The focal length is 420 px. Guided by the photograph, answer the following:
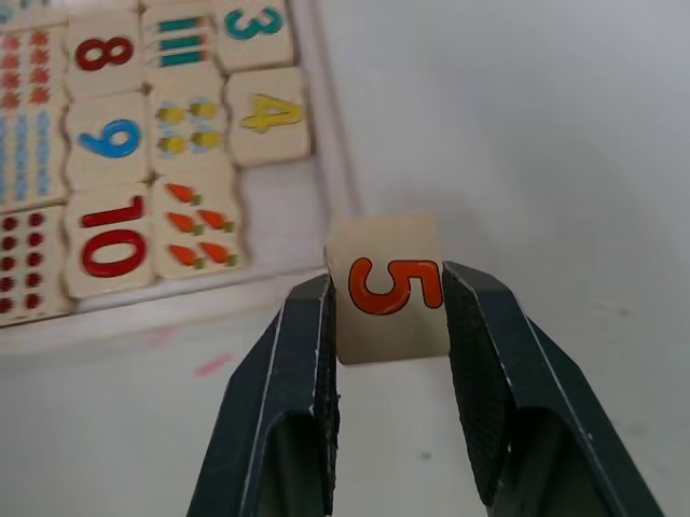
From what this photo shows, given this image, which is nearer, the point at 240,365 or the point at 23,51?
the point at 240,365

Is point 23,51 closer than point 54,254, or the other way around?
point 54,254

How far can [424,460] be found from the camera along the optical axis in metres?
0.12

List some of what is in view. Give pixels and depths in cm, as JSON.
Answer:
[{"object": "loose tile", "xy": [388, 284], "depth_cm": 9.8}]

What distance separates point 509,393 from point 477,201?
0.305 ft

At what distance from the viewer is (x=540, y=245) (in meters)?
0.14

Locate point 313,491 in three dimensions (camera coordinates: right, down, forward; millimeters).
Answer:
(-5, 37, 66)

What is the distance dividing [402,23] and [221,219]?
10.3cm

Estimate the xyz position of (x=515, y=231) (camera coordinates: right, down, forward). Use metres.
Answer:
(0.056, -0.008, 0.140)

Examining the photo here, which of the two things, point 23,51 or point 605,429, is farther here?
point 23,51

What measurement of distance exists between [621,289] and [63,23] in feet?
0.72

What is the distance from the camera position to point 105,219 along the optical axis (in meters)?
0.14

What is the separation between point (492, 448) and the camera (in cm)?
6.7

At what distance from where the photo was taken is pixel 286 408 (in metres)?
0.06

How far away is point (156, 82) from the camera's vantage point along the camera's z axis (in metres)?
0.15

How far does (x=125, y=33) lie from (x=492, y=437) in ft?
0.58

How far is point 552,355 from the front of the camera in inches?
2.59

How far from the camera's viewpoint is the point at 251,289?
0.13m
